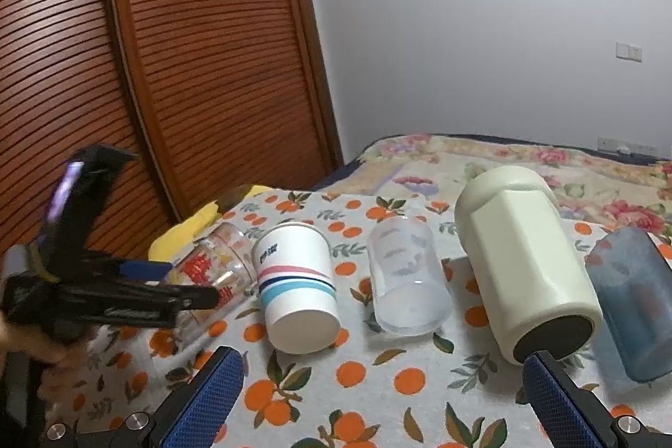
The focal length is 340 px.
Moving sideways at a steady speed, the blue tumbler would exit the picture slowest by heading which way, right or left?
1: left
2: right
1: left
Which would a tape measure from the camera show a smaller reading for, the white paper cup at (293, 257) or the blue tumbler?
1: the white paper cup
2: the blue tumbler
2: the blue tumbler
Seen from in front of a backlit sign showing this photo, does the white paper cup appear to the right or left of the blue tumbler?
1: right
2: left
2: left
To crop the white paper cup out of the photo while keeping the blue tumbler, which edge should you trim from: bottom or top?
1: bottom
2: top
2: top
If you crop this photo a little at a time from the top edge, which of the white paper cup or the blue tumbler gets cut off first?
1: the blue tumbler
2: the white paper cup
2: the white paper cup
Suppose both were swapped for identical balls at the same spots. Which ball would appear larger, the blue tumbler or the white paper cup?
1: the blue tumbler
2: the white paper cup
1: the blue tumbler
